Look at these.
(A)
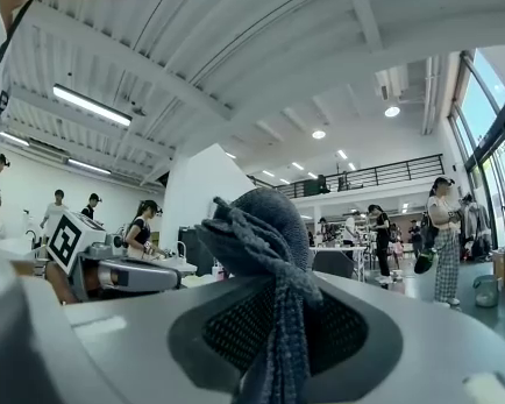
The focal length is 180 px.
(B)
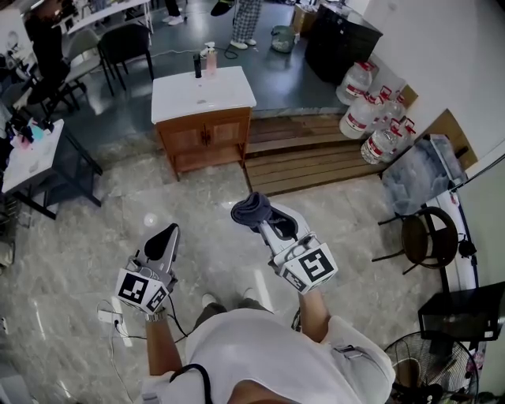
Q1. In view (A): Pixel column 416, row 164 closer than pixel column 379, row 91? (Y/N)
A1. N

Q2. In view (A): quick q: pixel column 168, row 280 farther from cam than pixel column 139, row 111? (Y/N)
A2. N

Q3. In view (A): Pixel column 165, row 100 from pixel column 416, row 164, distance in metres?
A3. 7.50 m

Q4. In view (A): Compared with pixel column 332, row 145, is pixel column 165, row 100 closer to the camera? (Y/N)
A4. Y

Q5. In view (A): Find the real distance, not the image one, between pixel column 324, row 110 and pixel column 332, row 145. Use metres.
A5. 1.67 m

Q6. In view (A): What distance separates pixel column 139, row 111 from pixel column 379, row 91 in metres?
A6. 5.88 m

